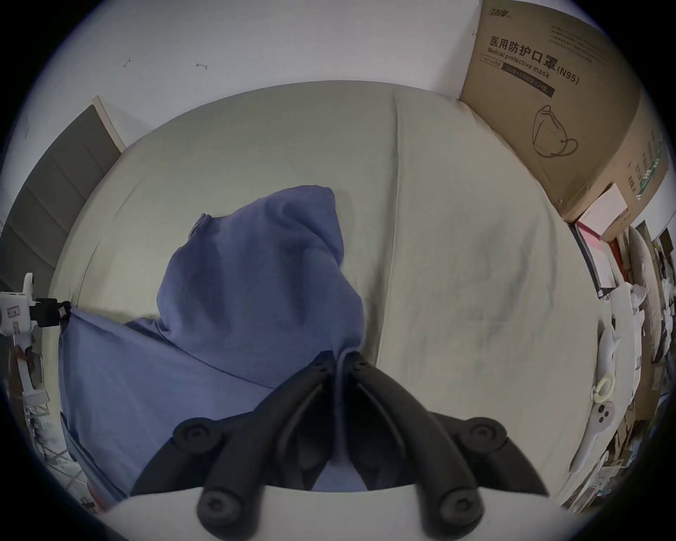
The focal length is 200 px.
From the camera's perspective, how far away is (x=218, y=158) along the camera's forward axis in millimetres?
247

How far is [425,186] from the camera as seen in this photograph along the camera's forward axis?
0.686 feet

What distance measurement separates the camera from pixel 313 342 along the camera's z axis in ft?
0.430

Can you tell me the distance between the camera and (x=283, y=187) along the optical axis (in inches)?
8.13

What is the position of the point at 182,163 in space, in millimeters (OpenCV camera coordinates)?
(-280, -193, 254)

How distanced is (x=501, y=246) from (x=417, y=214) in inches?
4.29

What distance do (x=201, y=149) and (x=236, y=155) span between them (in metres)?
0.115

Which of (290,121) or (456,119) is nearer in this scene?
(290,121)

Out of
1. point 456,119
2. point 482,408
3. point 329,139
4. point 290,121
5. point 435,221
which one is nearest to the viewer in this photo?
point 482,408

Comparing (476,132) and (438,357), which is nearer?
(438,357)

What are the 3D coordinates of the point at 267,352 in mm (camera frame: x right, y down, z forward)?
(-50, 58, 129)

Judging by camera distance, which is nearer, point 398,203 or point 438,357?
point 438,357

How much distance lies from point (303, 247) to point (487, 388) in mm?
196

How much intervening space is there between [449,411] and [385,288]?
11.4 cm

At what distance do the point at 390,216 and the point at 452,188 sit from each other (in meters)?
0.108

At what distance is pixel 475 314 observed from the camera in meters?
0.146

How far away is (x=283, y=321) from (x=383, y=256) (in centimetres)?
9.7

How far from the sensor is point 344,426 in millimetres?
77

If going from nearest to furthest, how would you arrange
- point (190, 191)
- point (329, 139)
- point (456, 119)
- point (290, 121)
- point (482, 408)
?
1. point (482, 408)
2. point (190, 191)
3. point (329, 139)
4. point (290, 121)
5. point (456, 119)

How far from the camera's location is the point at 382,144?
0.811ft

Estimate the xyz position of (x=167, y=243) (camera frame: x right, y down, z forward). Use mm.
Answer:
(-203, -33, 180)

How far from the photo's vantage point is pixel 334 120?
28.4cm

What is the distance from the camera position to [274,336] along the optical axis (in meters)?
0.133
